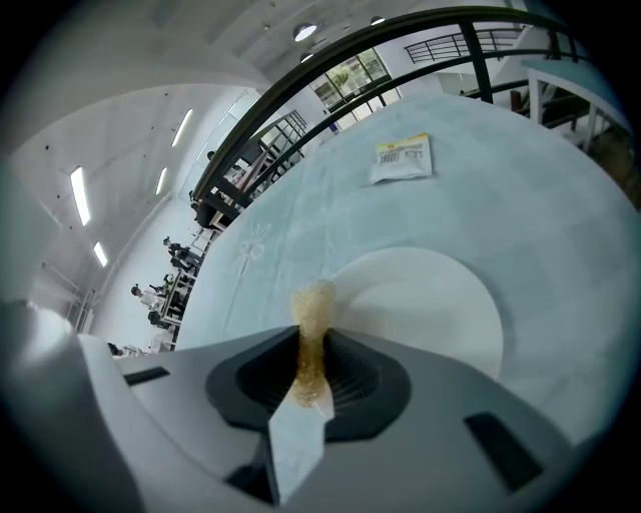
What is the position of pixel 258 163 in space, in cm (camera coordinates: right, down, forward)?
(-63.5, -104.0, 152.6)

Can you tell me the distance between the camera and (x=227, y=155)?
1.868ft

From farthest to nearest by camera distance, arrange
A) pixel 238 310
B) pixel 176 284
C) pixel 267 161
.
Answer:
pixel 176 284 → pixel 267 161 → pixel 238 310

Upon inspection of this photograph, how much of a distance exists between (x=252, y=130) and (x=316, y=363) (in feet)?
2.514

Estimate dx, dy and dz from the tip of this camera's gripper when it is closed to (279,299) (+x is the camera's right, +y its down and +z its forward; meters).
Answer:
(-0.043, 0.011, 0.106)

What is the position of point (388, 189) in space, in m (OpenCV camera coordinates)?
(0.096, -0.085, 0.179)

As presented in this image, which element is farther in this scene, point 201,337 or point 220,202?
point 220,202

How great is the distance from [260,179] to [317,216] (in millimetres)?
615

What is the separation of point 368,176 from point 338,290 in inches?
7.17

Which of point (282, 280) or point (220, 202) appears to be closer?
point (282, 280)

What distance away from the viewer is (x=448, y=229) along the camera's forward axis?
0.365 feet

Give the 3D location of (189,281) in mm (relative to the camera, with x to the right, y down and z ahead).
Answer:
(-4004, 844, 4032)

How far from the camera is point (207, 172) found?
61.2cm

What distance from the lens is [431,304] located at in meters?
0.095

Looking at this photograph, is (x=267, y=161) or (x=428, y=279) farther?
(x=267, y=161)

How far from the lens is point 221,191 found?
0.734m

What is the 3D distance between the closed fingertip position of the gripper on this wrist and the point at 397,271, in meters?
0.089

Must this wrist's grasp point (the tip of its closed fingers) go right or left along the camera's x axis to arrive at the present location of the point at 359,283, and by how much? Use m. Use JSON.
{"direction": "right", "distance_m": 0.049}

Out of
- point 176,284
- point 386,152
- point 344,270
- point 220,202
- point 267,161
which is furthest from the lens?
point 176,284

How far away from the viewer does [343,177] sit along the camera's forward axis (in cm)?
25.8

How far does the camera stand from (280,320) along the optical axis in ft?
0.629

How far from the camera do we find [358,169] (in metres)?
0.241

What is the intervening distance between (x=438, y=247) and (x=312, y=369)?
14.3cm

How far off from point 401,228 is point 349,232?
0.210 ft

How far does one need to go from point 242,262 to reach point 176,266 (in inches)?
214.83

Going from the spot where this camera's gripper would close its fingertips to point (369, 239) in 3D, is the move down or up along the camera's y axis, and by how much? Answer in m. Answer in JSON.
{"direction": "up", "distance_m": 0.070}

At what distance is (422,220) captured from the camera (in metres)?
0.132
